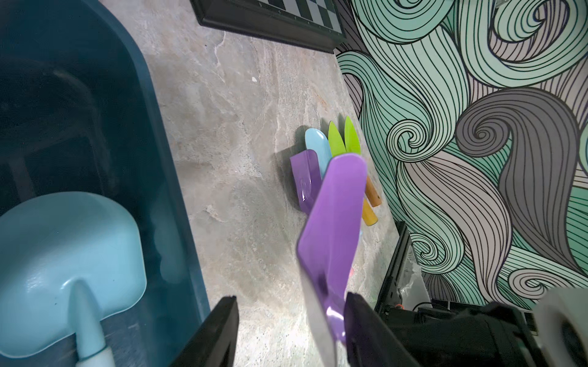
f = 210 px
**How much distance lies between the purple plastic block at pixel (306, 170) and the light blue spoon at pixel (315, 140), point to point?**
Just about 5.8cm.

